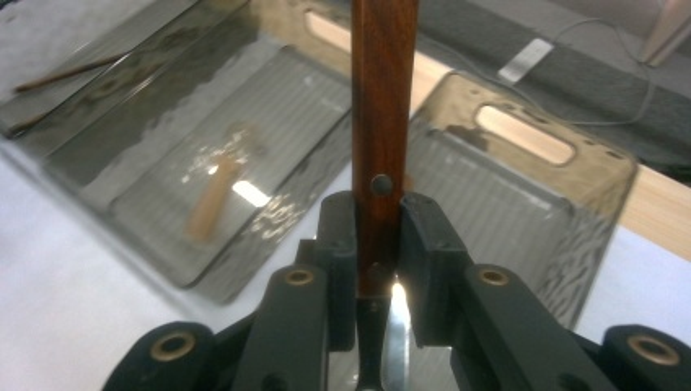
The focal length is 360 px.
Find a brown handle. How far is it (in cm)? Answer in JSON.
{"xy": [385, 20], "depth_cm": 7.3}
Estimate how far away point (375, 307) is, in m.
0.092
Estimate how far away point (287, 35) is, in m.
0.391
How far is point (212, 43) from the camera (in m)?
0.348
